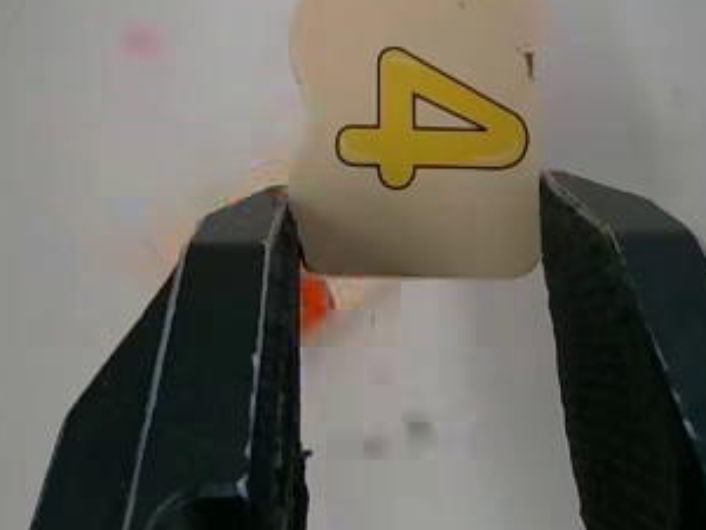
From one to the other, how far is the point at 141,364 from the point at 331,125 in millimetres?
39

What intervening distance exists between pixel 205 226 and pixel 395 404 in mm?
79

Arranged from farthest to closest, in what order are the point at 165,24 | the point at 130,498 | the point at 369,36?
the point at 165,24
the point at 369,36
the point at 130,498

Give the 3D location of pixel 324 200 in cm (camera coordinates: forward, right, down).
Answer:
(9.8, -0.3, -0.7)

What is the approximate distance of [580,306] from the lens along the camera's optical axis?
90mm

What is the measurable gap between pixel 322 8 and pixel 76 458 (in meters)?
0.056

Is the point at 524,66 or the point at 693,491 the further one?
the point at 524,66

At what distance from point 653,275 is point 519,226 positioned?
2.7cm

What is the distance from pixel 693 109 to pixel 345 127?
10.7cm

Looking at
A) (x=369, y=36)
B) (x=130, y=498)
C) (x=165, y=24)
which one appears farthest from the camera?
(x=165, y=24)

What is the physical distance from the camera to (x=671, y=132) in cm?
17.7

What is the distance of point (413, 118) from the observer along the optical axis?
0.321ft

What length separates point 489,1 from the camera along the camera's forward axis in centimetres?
10.0

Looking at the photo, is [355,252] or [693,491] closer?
[693,491]

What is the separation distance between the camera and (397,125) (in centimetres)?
9.8

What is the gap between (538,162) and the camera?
0.327 feet

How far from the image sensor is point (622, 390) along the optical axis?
0.244 ft

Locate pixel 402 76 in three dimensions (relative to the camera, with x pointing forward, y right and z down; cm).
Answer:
(9.8, 0.5, -2.1)

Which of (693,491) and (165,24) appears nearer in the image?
(693,491)

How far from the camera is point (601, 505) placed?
82 millimetres

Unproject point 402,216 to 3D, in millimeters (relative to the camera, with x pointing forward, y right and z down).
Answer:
(98, 5, -5)

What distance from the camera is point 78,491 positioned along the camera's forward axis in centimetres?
6.3
